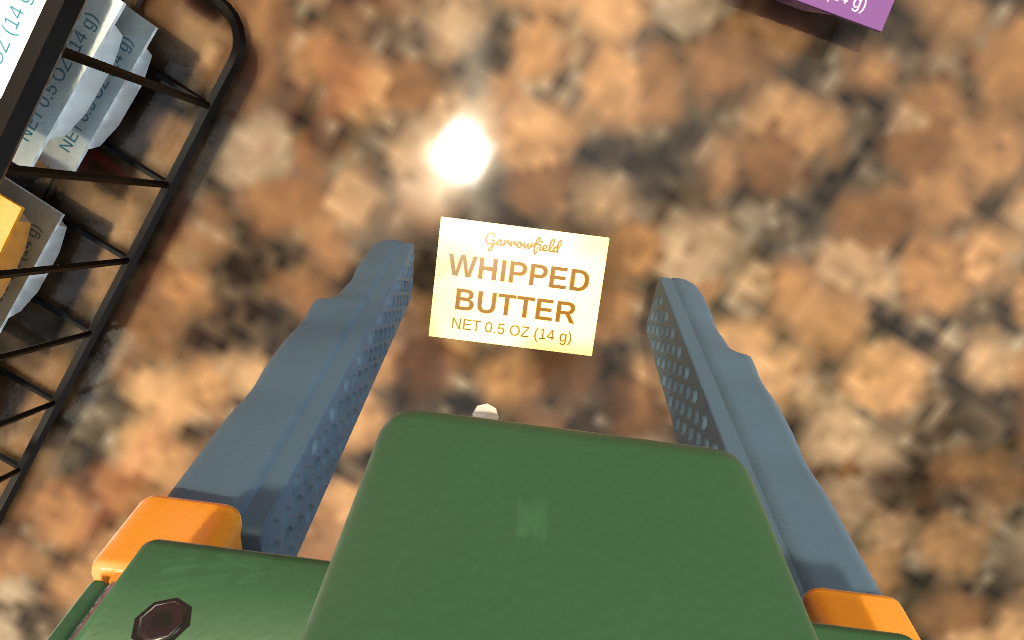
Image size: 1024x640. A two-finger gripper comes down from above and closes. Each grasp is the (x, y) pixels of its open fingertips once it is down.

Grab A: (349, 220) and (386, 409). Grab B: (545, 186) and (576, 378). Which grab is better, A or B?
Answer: B

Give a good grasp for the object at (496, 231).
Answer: [[506, 371], [530, 189]]

